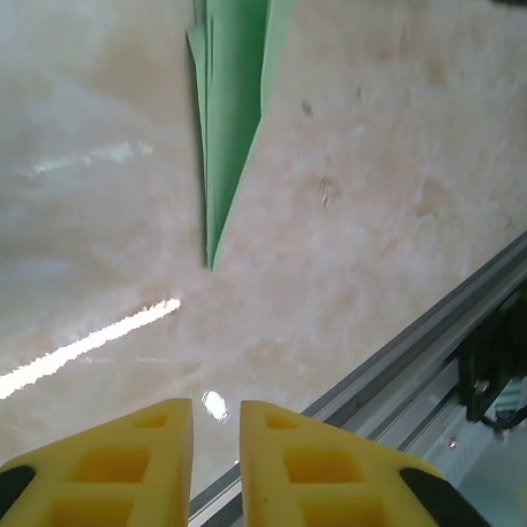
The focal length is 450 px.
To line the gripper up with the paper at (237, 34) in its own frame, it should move 1 cm to the right and 7 cm up.
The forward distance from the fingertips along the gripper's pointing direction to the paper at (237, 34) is 13 cm.
